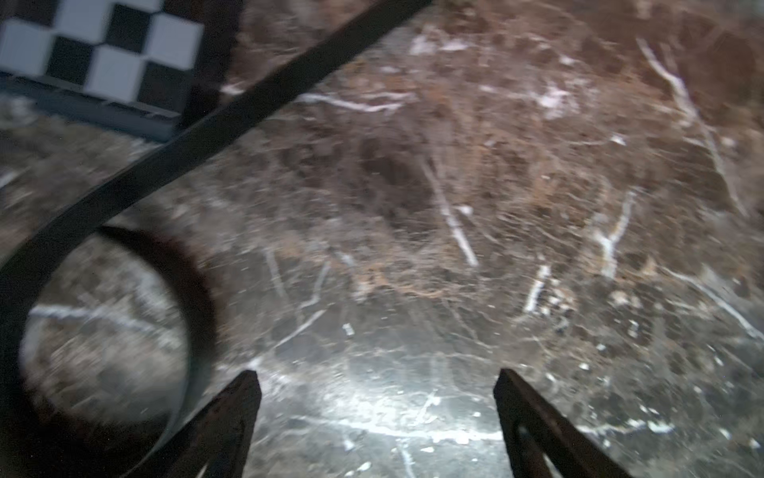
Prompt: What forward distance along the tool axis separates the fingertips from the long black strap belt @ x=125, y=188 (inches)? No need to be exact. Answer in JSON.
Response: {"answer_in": 4}

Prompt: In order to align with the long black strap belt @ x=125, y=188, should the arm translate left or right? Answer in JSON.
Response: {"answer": "left"}

